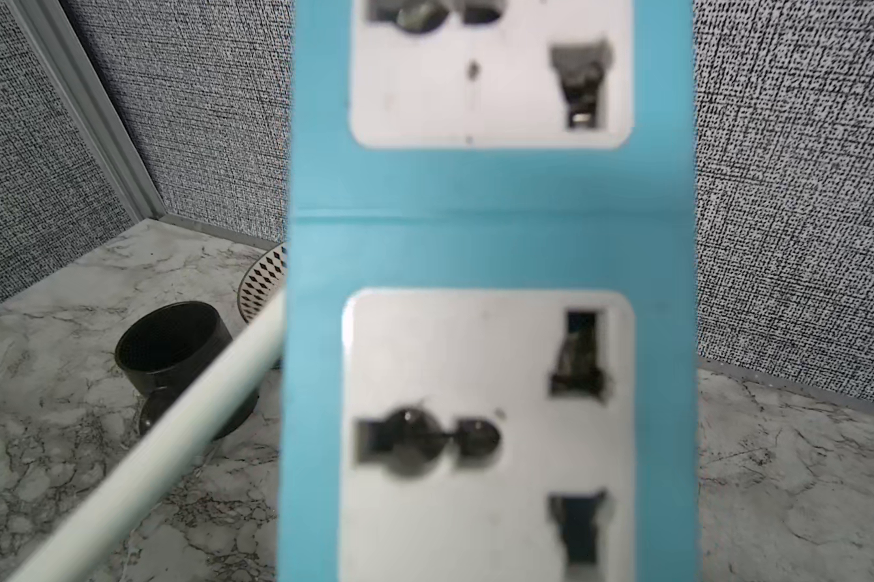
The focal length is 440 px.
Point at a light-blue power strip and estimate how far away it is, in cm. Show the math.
Location: (476, 218)
Opposite edges: (287, 314), (694, 314)
Span in pixels = 694 - 287 = 407 px
Real span ≈ 5.5 cm
Depth = focal length × real span / span in pixels = 440 × 5.5 / 407 = 5.9 cm
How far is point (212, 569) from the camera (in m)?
0.345
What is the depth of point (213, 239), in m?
0.704
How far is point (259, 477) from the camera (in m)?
0.403
